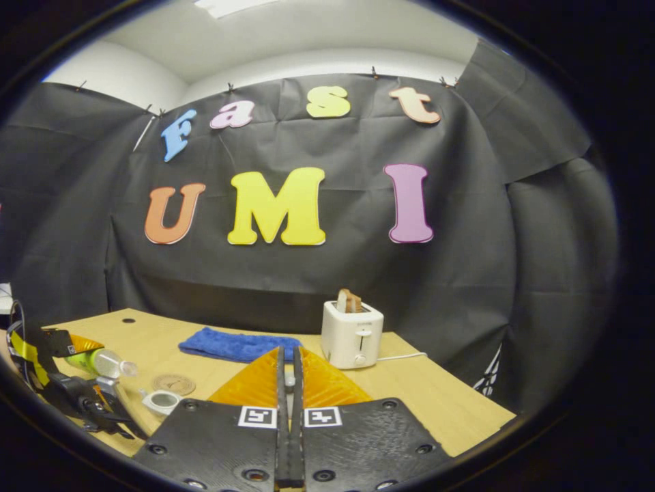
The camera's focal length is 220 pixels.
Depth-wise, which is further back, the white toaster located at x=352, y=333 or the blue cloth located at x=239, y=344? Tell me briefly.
The blue cloth.

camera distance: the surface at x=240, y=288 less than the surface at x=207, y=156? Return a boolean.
true

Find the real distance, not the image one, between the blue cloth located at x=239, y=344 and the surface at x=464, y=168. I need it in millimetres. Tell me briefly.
Best guess: 1050 millimeters.

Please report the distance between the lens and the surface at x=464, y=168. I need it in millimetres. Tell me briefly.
About 684 millimeters.

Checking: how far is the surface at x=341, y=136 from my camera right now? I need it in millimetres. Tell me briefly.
827 millimeters.

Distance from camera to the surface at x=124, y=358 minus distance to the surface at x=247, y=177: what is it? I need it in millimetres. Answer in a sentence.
I'd say -505 millimeters.

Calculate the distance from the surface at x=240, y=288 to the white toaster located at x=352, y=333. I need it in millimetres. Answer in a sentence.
My estimate is 450 millimeters.

